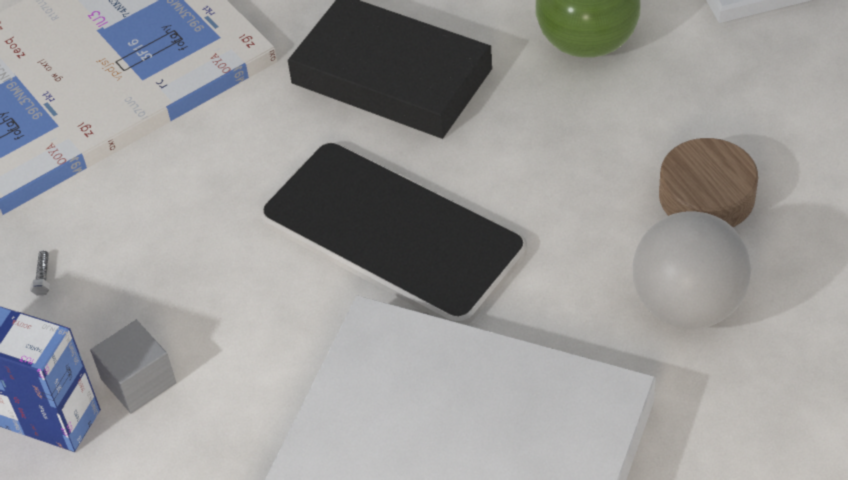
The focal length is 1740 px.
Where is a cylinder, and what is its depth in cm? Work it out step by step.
Pixel: (709, 180)
Edge pixels: (660, 171), (756, 188)
Size in the image = √((756 − 660)² + (188 − 171)²) = 97 px
True size ≈ 5.4 cm
Distance = focal length × true size ÷ size in the image = 1740 × 5.4 ÷ 97 = 96.9 cm
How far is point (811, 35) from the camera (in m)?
1.056
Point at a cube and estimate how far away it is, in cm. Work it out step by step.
Pixel: (133, 366)
Edge pixels: (113, 335), (155, 397)
Size in the image = √((155 − 113)² + (397 − 335)²) = 75 px
True size ≈ 4.0 cm
Distance = focal length × true size ÷ size in the image = 1740 × 4.0 ÷ 75 = 92.8 cm
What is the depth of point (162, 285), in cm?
96.6
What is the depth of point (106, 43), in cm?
107.0
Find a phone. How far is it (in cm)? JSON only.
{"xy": [395, 233], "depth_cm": 96.9}
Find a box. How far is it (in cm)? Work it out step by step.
Pixel: (391, 65)
Edge pixels: (308, 34), (473, 94)
Size in the image = √((473 − 308)² + (94 − 34)²) = 176 px
True size ≈ 10.7 cm
Distance = focal length × true size ÷ size in the image = 1740 × 10.7 ÷ 176 = 105.8 cm
